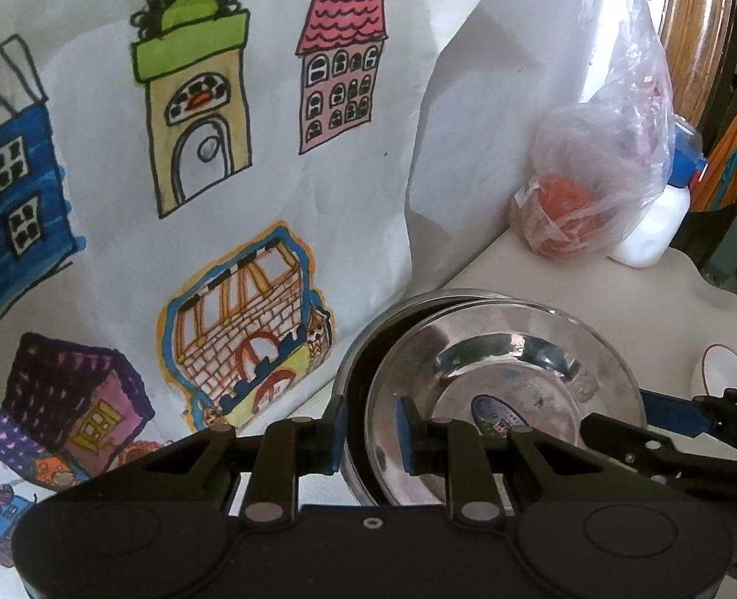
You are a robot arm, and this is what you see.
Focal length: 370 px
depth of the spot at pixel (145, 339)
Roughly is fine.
Approx. 103 mm.
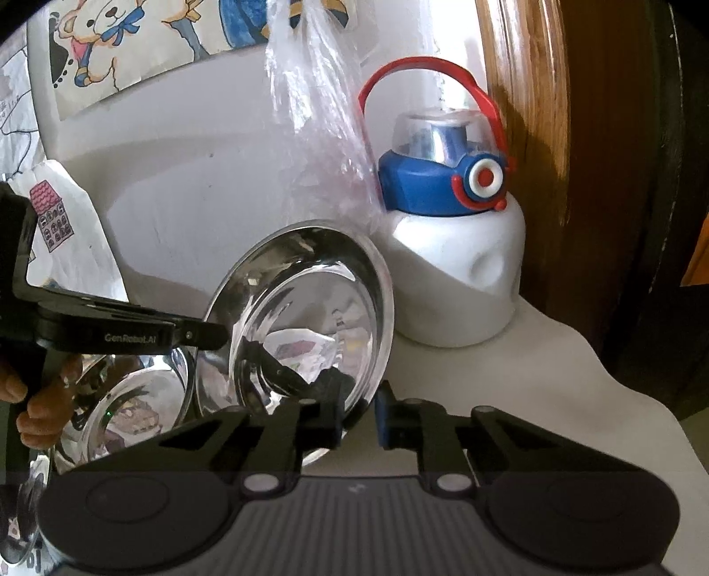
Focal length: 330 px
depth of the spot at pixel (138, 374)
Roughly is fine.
Approx. 233 mm.
